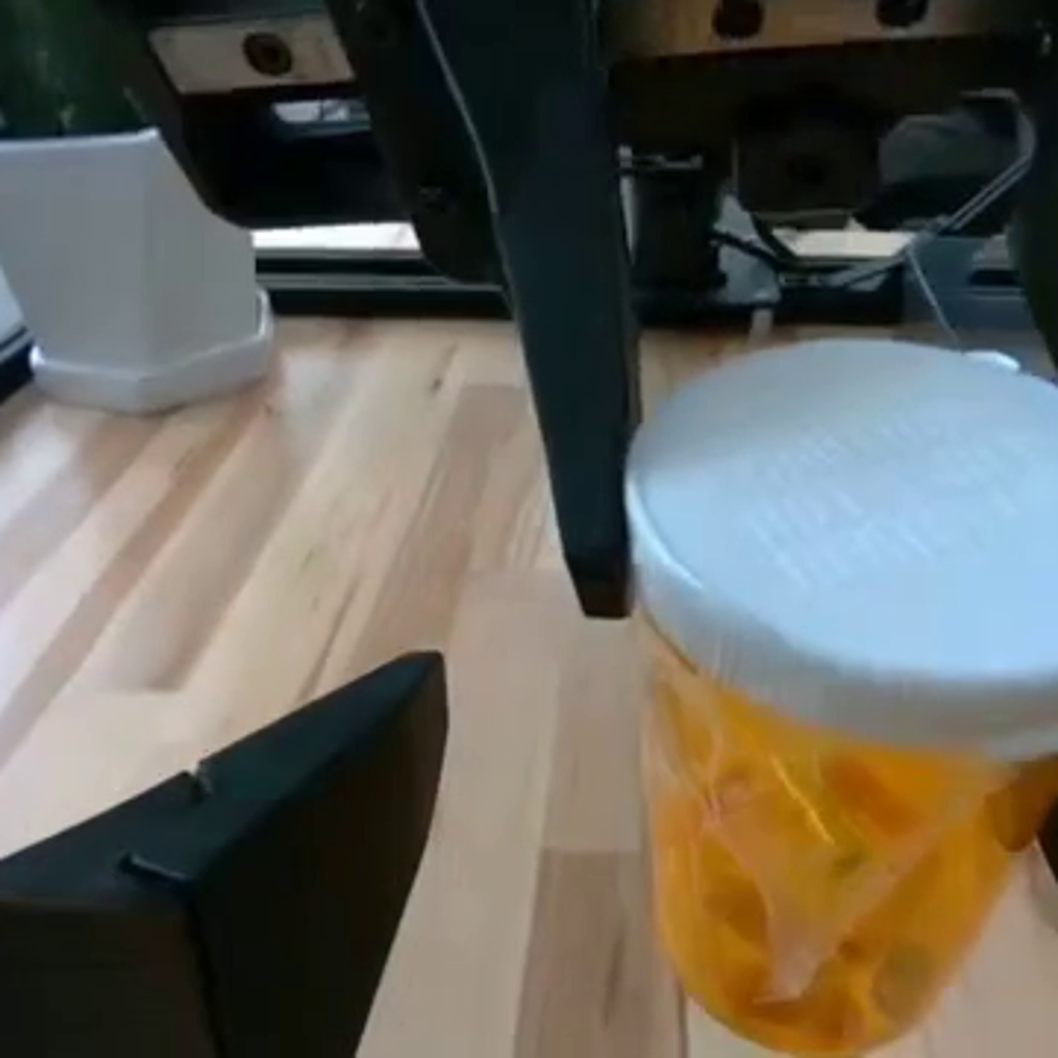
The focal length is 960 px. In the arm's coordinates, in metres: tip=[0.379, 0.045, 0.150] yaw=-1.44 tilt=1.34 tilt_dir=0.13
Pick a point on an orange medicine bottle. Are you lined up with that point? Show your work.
Orange medicine bottle: at (891, 559)
Where the gripper would land if it went straight down: (749, 702)
Gap right in the image ~ 0.006 m
Gap up in the image ~ -0.027 m, after correcting for the viewing angle (in raw pixels, the point is above the landing spot)
Image right, in the arm's axes = (cos(yaw), sin(yaw)) = (cos(-1.44), sin(-1.44)) = (0.130, -0.991)
Image up, in the arm's axes = (-sin(yaw), cos(yaw)) = (0.991, 0.130)
Move = gap right * image right + gap up * image up = 0.006 * (0.130, -0.991) + (-0.027) * (0.991, 0.130) = (-0.026, -0.009) m
New position = tip + move = (0.379, 0.045) + (-0.026, -0.009) = (0.353, 0.036) m
Distance to move = sqrt((-0.026)**2 + (-0.009)**2) = 0.028 m
Lined up (within 0.02 m)? 0.028 >= 0.02, so no
